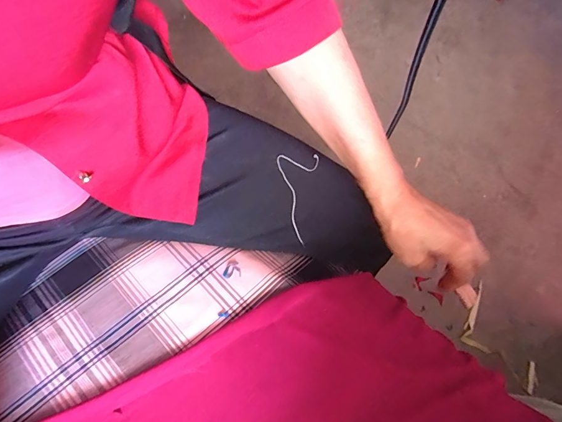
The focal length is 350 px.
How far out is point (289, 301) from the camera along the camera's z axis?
39.3 centimetres

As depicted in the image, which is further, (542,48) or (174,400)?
(542,48)

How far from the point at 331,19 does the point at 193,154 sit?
18.8cm

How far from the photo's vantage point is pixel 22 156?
0.244 metres

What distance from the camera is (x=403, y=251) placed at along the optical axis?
1.171 ft

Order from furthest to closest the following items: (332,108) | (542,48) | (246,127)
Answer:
(542,48), (246,127), (332,108)

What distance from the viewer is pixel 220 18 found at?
30.2 cm

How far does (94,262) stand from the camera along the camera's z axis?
401 millimetres

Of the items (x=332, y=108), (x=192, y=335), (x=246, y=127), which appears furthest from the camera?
(x=246, y=127)

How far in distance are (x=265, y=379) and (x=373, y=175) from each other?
0.755ft

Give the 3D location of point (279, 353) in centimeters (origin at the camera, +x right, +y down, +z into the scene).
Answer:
(-0.3, 14.9, 36.8)

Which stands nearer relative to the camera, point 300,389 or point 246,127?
point 300,389

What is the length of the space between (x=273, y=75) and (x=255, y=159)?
3.88 inches

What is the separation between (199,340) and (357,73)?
0.312 m

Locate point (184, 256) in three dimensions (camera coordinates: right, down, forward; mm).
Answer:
(-117, 55, 413)

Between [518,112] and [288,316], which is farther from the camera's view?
[518,112]

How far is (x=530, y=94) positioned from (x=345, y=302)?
3.557 ft

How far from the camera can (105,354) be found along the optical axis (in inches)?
13.89

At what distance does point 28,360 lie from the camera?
0.344 meters

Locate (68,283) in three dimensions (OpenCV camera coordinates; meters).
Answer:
(-0.247, 0.084, 0.386)

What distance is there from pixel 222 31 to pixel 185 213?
7.13 inches

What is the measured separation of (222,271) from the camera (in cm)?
40.6

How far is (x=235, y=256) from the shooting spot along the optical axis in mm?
418
